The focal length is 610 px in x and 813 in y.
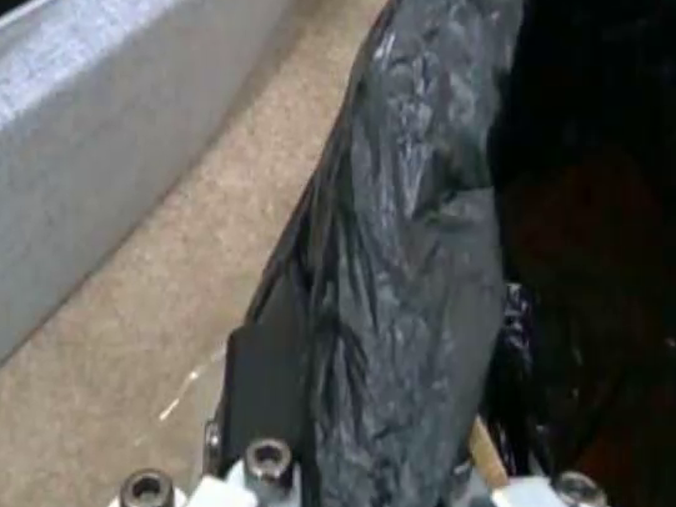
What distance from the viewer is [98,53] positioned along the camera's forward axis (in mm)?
356

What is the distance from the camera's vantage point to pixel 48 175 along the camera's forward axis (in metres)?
0.361

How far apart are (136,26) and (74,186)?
0.294 ft

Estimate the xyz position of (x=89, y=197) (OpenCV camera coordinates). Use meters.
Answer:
(-0.176, -0.030, 0.416)

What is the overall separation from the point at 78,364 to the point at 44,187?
117 mm

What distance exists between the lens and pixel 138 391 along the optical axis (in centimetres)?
43.7

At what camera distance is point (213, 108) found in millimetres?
534

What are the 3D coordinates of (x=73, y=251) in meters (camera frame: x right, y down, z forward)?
(-0.195, -0.001, 0.431)

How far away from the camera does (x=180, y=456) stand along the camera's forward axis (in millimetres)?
421

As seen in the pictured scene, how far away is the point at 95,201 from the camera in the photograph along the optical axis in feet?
1.398

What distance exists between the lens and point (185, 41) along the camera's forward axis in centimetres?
43.4

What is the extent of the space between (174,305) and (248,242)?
8.2 centimetres

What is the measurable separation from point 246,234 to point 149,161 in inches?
4.08

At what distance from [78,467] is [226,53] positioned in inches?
10.76

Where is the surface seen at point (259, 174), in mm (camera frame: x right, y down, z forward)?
(-75, -55, 573)

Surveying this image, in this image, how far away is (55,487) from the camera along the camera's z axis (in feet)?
1.268

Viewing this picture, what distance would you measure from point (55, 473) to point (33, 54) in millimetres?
209

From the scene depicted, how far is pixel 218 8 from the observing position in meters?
0.454
